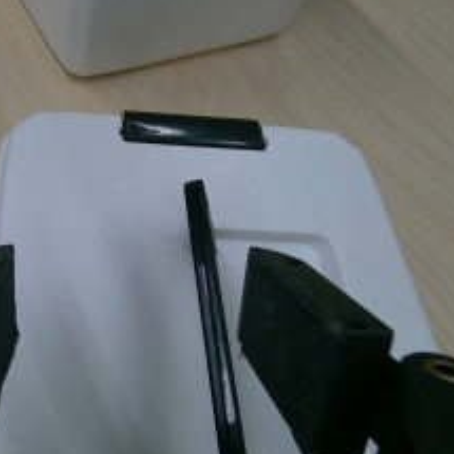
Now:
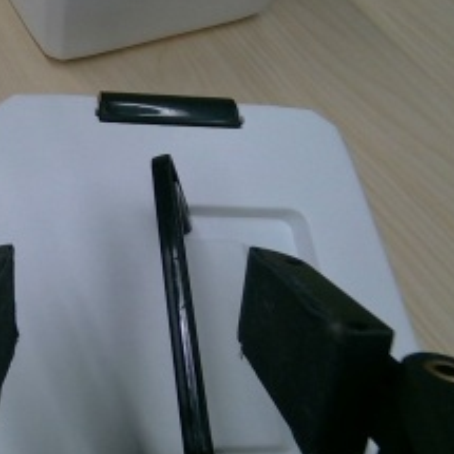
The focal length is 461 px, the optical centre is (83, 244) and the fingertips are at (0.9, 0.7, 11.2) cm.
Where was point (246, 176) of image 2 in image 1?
[271, 199]
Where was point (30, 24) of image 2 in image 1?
[51, 40]
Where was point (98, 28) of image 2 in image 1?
[120, 46]
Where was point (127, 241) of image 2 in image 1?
[150, 263]
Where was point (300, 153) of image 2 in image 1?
[325, 176]
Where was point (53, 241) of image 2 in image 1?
[74, 259]
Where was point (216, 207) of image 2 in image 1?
[242, 231]
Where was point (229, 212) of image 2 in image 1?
[254, 236]
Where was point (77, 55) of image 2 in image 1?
[98, 72]
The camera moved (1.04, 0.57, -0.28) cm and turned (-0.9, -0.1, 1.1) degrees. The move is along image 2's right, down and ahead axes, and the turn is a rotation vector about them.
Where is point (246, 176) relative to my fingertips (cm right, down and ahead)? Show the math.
Same point in image 1: (271, 199)
Lens distortion: small
Corrected for the turn = (271, 199) rotated by (0.9, 0.1, -1.1) degrees = (271, 188)
Shift in x = 271 - 246 = 25 px
Pixels from centre = 271 - 83 = 188 px
Depth = (focal length * move right - pixels from centre * move ahead) / shift = (461 * 1.04 - 188 * (-0.28)) / 25 = (479.44 - (-52.64)) / 25 = 532.08 / 25 = 21.3 cm
Right of the camera = (x - centre x) * depth / focal length = (246 - 83) * 21.3 / 461 = 7.5 cm
Down from the camera = (y - centre y) * depth / focal length = (176 - 244) * 21.3 / 461 = -3.1 cm
Offset = (right, down, depth) - fingertips = (7.5, -3.1, 21.3) - (0.9, 0.7, 11.2) = (6.6, -3.8, 10.1) cm
Would closing now pinch that exact spot? no
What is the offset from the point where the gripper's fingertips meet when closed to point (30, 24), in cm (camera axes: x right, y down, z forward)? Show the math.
Same point in image 1: (51, 40)
Lens distortion: small
Corrected for the turn = (51, 40) rotated by (0.9, 0.1, -1.1) degrees = (48, 32)
Shift in x = 48 - 30 = 18 px
Pixels from centre = 48 - 83 = -35 px
Depth = (focal length * move right - pixels from centre * move ahead) / shift = (461 * 1.04 - (-35) * (-0.28)) / 18 = (479.44 - 9.8) / 18 = 469.64 / 18 = 26.1 cm
Right of the camera = (x - centre x) * depth / focal length = (30 - 83) * 26.1 / 461 = -3.0 cm
Down from the camera = (y - centre y) * depth / focal length = (24 - 244) * 26.1 / 461 = -12.5 cm
Offset = (right, down, depth) - fingertips = (-3.0, -12.5, 26.1) - (0.9, 0.7, 11.2) = (-3.9, -13.2, 14.9) cm
Would closing now pinch that exact spot? no
